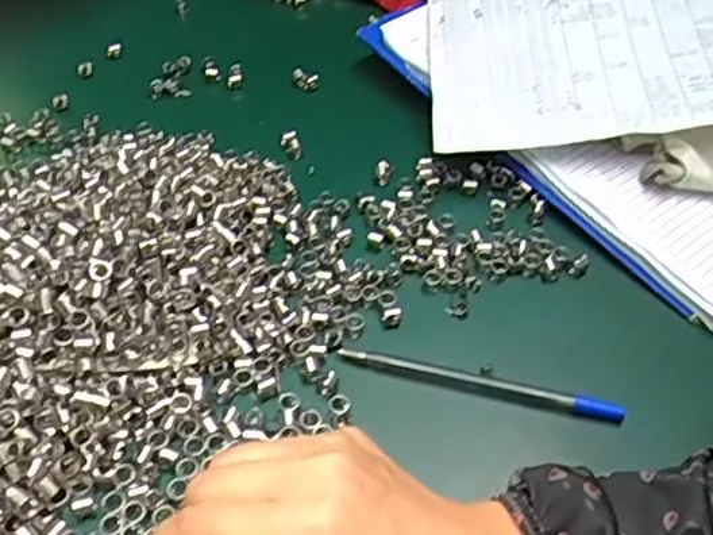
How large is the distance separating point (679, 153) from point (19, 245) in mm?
371

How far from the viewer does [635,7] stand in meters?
0.501

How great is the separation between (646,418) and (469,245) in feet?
0.444

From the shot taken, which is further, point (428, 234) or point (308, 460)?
point (428, 234)

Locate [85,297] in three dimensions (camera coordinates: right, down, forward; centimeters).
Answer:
(-13.1, 1.5, 36.4)

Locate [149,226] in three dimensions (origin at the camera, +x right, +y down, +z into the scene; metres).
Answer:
(-0.110, -0.022, 0.402)

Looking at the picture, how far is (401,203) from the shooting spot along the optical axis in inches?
18.38

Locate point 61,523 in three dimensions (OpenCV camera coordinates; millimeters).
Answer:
(-125, 109, 321)

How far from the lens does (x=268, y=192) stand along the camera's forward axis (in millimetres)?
466

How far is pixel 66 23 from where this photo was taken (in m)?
0.619

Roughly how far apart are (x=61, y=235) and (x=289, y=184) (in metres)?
0.143

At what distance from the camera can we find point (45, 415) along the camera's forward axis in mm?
337

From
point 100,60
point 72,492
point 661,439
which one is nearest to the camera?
point 72,492

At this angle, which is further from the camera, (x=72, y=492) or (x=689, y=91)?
(x=689, y=91)

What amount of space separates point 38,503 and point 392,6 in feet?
1.509

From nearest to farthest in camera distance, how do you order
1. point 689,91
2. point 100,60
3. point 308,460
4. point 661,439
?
point 308,460, point 661,439, point 689,91, point 100,60

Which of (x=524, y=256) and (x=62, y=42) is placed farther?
(x=62, y=42)

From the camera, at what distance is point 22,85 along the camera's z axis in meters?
0.571

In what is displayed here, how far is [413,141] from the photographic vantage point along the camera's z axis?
19.14 inches

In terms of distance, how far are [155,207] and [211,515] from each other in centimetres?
21.9

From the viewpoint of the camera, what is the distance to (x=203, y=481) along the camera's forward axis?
0.255 metres

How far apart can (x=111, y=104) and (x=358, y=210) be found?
0.695ft

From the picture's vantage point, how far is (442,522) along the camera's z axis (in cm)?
25.9
